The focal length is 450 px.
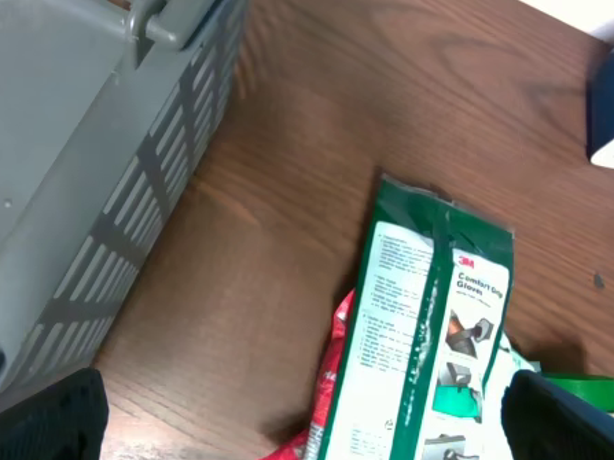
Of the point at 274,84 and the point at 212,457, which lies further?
the point at 274,84

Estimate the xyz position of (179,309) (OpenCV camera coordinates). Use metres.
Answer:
(-0.106, 0.066, 0.368)

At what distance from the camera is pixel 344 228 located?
407 millimetres

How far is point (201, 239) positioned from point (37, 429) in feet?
1.02

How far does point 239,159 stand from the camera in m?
0.40

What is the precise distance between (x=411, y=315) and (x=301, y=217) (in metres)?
0.13

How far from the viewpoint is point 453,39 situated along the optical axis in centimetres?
47.1

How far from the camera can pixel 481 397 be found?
35.5 cm

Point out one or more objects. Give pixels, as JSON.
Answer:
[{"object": "basket", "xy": [24, 195]}]

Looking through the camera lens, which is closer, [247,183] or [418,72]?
[247,183]

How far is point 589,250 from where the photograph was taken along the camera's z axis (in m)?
0.45

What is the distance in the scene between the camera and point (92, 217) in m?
0.18

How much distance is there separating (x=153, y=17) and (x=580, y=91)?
18.53 inches

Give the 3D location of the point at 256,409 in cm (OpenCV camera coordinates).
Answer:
(-4.2, 14.7, 36.2)

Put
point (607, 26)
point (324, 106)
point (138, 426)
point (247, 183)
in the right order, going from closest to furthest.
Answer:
point (138, 426) → point (247, 183) → point (324, 106) → point (607, 26)

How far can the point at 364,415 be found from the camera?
325 millimetres

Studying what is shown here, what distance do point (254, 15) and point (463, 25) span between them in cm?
22.1

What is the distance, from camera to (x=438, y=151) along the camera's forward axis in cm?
44.0
